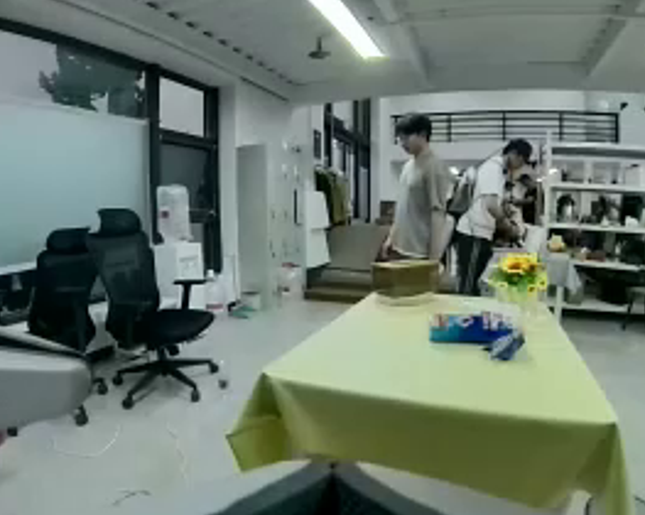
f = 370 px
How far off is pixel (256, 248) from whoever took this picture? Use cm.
411 cm
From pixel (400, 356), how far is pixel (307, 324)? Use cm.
288 cm
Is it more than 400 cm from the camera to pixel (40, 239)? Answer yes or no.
no
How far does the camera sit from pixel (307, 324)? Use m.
3.56 m
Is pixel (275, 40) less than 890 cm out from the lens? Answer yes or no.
yes
